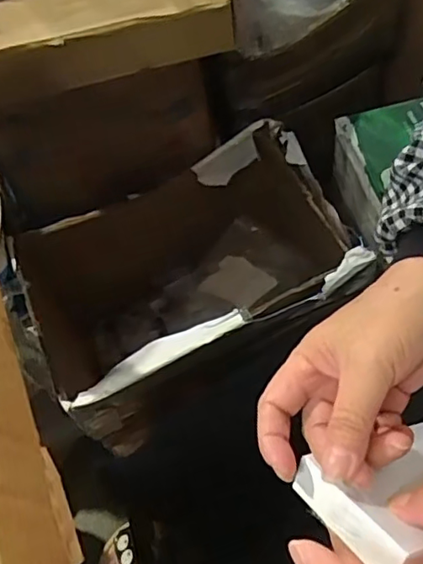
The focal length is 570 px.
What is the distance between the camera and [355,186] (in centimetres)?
85.1

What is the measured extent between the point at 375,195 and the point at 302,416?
550 mm

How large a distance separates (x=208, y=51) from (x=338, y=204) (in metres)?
0.47

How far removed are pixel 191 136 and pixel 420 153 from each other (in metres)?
0.58

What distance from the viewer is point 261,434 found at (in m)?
0.29

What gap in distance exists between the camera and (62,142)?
79.3cm

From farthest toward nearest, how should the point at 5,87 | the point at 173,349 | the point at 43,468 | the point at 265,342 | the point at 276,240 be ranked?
1. the point at 276,240
2. the point at 265,342
3. the point at 173,349
4. the point at 5,87
5. the point at 43,468

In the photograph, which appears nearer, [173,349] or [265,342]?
[173,349]

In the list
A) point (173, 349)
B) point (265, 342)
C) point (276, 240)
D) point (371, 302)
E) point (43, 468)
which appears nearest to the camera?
point (43, 468)

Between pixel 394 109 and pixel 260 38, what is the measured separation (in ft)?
0.78

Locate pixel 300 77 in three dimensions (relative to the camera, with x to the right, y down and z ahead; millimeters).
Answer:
(134, -308, 834)

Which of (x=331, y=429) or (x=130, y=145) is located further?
(x=130, y=145)

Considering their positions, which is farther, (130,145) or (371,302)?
(130,145)

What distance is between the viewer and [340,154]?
0.89 meters

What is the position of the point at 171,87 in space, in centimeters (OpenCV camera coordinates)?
(-5.3, -25.6, 74.4)

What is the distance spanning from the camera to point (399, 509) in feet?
0.86

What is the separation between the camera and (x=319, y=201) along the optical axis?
0.80 m

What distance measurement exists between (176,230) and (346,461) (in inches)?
26.83

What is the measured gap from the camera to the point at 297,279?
0.91 meters

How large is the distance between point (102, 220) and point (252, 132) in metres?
0.26

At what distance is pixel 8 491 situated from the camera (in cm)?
21.7

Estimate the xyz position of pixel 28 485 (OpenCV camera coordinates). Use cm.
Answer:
(-7.1, 8.0, 23.4)

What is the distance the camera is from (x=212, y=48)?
0.61m
